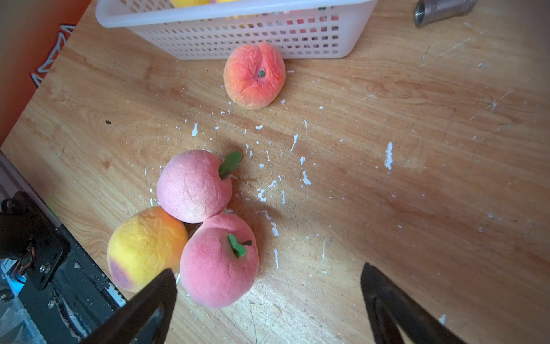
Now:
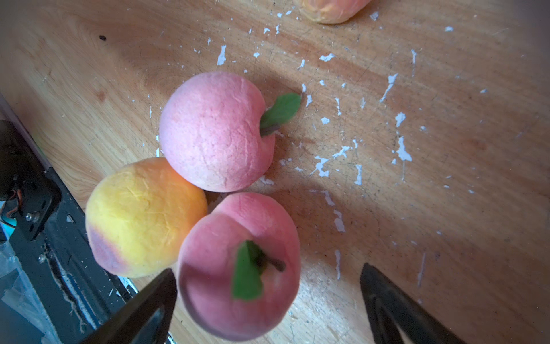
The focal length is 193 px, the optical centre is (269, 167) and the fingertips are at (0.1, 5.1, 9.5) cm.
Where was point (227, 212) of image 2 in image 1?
[211, 226]
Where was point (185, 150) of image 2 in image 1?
[179, 196]
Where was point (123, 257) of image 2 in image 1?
[130, 278]
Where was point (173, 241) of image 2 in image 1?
[162, 266]
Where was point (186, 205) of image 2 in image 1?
[171, 242]
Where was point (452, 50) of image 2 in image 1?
[324, 119]
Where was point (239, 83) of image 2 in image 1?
[202, 153]
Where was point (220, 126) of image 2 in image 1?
[196, 177]
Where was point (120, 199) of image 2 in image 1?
[129, 241]
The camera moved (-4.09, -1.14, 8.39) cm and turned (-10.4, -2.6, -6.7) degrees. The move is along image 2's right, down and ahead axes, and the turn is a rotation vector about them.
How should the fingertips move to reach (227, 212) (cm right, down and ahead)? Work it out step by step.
In image 1: (211, 226)
Lens distortion: small, but non-square pixels can throw off triangulation
Depth by eye ≈ 10.2 cm
Right of the camera ≈ -2.2 cm
Down from the camera ≈ 2.2 cm
Offset = (right, down, depth) − fingertips = (-2.2, 2.2, 10.2) − (0.1, 5.1, 9.5) = (-2.3, -2.9, 0.7) cm
Between the fingers? no
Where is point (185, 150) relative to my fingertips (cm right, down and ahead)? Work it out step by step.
In image 1: (179, 196)
Lens distortion: small
Corrected for the turn = (179, 196) rotated by (10.4, 2.6, 6.7) degrees = (189, 151)
Parallax in x = 189 − 185 = 4 px, too small to triangulate
Depth by eye ≈ 10.3 cm
Right of the camera = (x − centre x) × depth ÷ focal length = (185 − 269) × 10.3 ÷ 193 = -4.5 cm
Down from the camera = (y − centre y) × depth ÷ focal length = (150 − 167) × 10.3 ÷ 193 = -0.9 cm
Offset = (right, down, depth) − fingertips = (-4.5, -0.9, 10.3) − (0.1, 5.1, 9.5) = (-4.6, -6.0, 0.8) cm
Between the fingers? no
